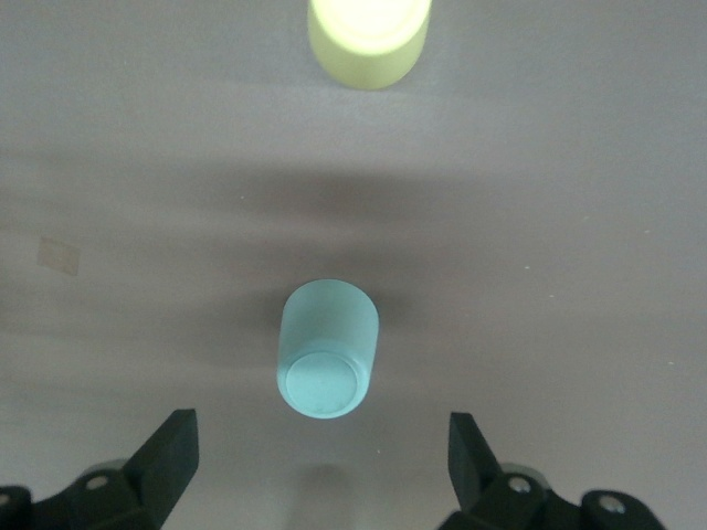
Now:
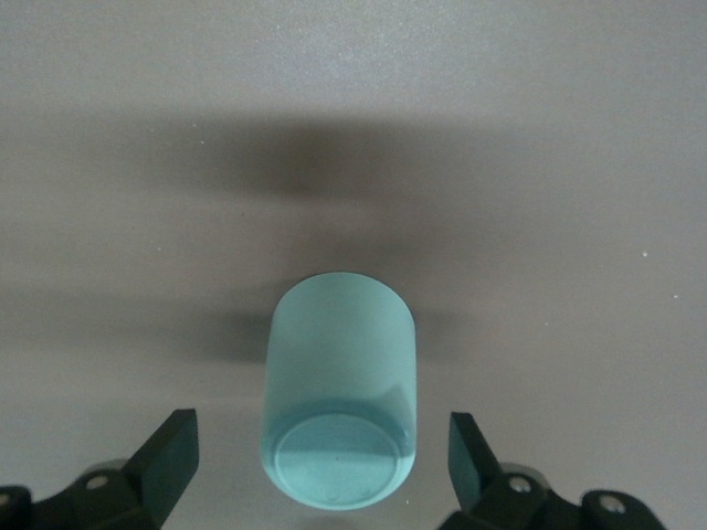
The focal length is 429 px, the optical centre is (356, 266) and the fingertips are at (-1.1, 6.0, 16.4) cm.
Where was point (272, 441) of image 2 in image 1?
[285, 370]
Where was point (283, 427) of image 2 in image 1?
[291, 361]
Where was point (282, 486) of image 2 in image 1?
[289, 400]
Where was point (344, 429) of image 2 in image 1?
[326, 362]
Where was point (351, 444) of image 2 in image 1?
[330, 372]
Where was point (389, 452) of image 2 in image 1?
[352, 377]
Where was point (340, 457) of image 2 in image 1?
[324, 381]
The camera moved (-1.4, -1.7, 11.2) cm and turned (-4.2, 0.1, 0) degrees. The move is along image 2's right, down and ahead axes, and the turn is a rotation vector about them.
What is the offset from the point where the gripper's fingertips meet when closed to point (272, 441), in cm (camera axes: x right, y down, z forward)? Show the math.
In image 1: (285, 370)
Lens distortion: small
Corrected for the turn = (285, 370) rotated by (4.2, -0.1, 0) degrees = (285, 337)
Shift in y = 337 - 441 = -104 px
Pixels from centre = 337 - 266 = 71 px
Depth = (focal length × move down - pixels from centre × move ahead) / shift = (429 × (-1.7) - 71 × 11.2) / (-104) = (-729.3 - 795.2) / (-104) = -1524.5 / (-104) = 14.7 cm
Right of the camera = (x - centre x) × depth / focal length = (272 - 356) × 14.7 / 429 = -2.9 cm
Down from the camera = (y - centre y) × depth / focal length = (441 - 266) × 14.7 / 429 = 6.0 cm
Offset = (right, down, depth) - fingertips = (-2.9, 6.0, 14.7) - (-1.1, 6.0, 16.4) = (-1.8, 0.0, -1.7) cm
Would the fingertips close on that exact spot? yes
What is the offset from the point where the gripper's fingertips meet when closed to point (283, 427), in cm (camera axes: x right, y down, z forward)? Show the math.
In image 1: (291, 361)
Lens distortion: small
Corrected for the turn = (291, 361) rotated by (4.2, -0.1, 0) degrees = (291, 329)
Shift in y = 329 - 427 = -98 px
Pixels from centre = 329 - 266 = 63 px
Depth = (focal length × move down - pixels from centre × move ahead) / shift = (429 × (-1.7) - 63 × 11.2) / (-98) = (-729.3 - 705.6) / (-98) = -1434.9 / (-98) = 14.6 cm
Right of the camera = (x - centre x) × depth / focal length = (283 - 356) × 14.6 / 429 = -2.5 cm
Down from the camera = (y - centre y) × depth / focal length = (427 - 266) × 14.6 / 429 = 5.5 cm
Offset = (right, down, depth) - fingertips = (-2.5, 5.5, 14.6) - (-1.1, 6.0, 16.4) = (-1.4, -0.5, -1.8) cm
Would the fingertips close on that exact spot? yes
